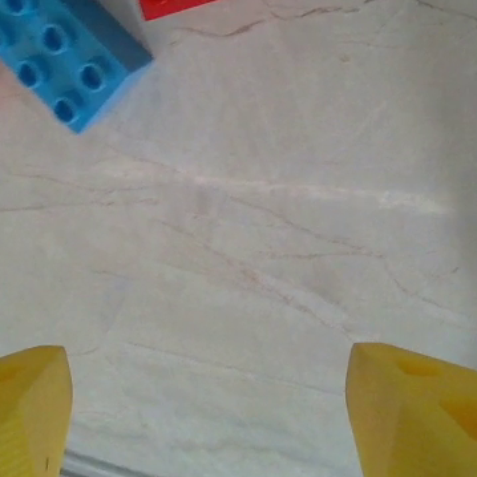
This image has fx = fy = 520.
1. Is advancing the gripper 20 centimetres too little to take its fingertips up to the long blue lego located at column 45, row 27?
No
2. Which direction should the gripper move sideways to line up with the long blue lego located at column 45, row 27?
left
